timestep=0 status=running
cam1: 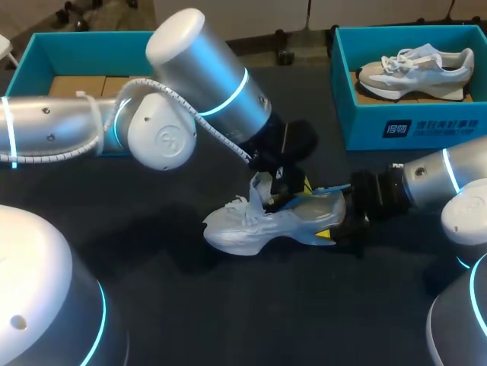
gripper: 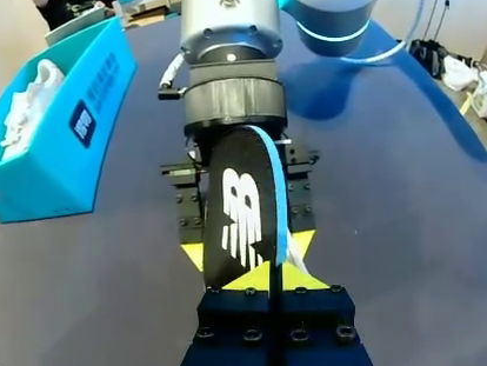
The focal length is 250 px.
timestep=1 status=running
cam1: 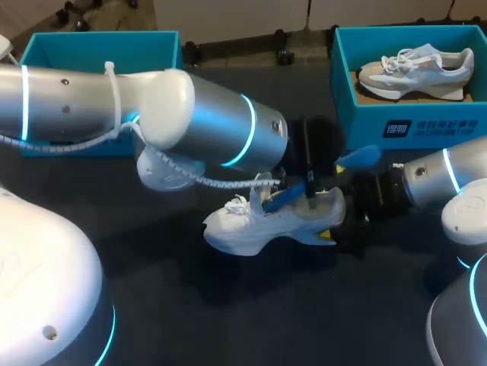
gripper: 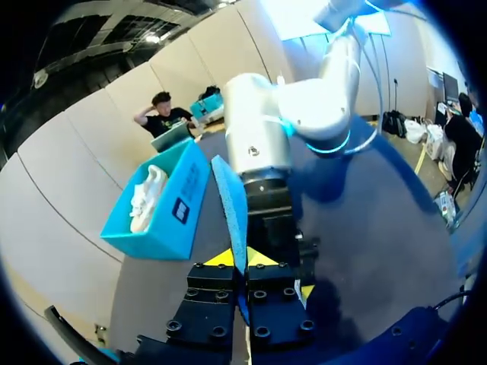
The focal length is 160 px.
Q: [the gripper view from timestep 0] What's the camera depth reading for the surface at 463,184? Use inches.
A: 10.1 inches
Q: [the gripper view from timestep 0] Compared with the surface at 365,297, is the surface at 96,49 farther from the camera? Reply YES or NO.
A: YES
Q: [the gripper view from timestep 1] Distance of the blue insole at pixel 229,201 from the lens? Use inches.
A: 3.9 inches
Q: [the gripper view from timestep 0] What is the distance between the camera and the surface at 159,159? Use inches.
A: 13.5 inches
